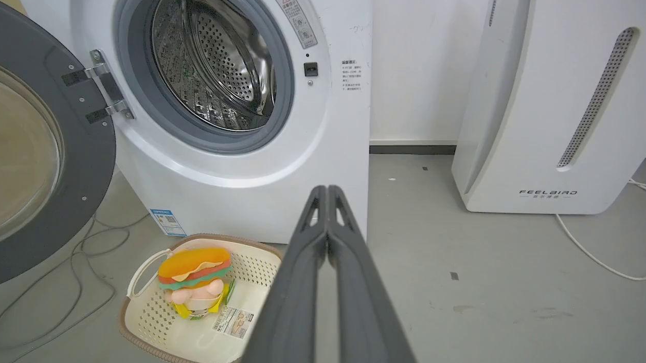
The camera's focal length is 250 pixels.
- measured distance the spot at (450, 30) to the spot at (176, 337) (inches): 42.6
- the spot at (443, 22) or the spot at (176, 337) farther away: spot at (443, 22)
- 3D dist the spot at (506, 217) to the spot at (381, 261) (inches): 16.0
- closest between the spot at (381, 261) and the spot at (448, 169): spot at (381, 261)
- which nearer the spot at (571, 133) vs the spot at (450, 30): spot at (571, 133)
